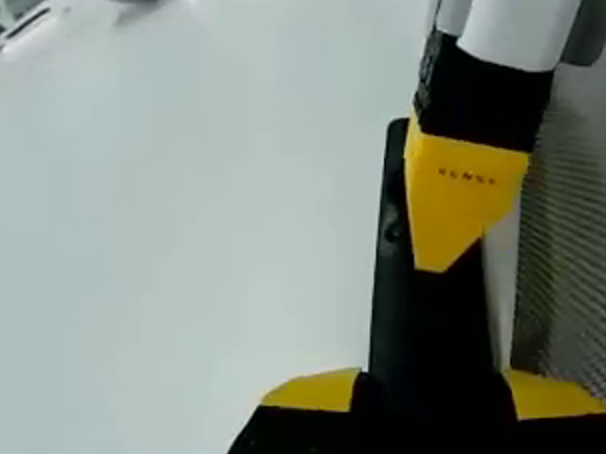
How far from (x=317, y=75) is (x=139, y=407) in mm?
209

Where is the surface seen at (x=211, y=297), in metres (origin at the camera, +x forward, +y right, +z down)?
(0.171, -0.039, 0.029)

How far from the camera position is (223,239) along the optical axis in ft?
0.62

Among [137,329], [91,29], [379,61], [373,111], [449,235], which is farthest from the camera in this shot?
[91,29]

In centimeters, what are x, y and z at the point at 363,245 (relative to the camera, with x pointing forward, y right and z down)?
(16.6, 2.4, 0.7)

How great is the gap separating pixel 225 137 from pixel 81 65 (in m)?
0.28

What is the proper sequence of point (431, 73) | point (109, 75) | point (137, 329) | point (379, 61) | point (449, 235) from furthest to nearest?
point (109, 75), point (379, 61), point (137, 329), point (449, 235), point (431, 73)

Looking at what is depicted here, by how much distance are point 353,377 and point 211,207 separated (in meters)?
0.12

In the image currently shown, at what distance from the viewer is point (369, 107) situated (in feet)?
0.72

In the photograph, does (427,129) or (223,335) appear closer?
(427,129)

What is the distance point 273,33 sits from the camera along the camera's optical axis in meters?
0.31

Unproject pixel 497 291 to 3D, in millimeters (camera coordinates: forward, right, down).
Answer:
(135, 65, 24)

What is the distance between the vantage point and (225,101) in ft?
0.86

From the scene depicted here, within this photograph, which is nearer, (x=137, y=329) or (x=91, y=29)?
(x=137, y=329)

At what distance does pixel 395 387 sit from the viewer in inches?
4.49

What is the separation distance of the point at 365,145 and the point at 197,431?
14.8cm

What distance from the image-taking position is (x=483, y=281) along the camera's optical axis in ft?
0.41

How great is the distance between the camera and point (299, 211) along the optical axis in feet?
0.61

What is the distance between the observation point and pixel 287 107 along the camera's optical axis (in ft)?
0.78

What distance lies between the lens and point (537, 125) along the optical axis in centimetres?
7.2

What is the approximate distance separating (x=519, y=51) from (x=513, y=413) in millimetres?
75

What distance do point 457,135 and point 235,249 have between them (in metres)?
0.12

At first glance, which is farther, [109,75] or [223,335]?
[109,75]
